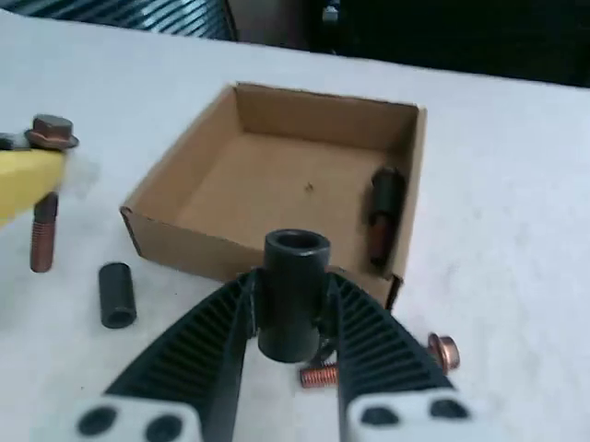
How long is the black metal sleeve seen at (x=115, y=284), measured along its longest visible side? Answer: 3.6 cm
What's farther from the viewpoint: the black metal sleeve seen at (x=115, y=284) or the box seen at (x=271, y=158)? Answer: the box
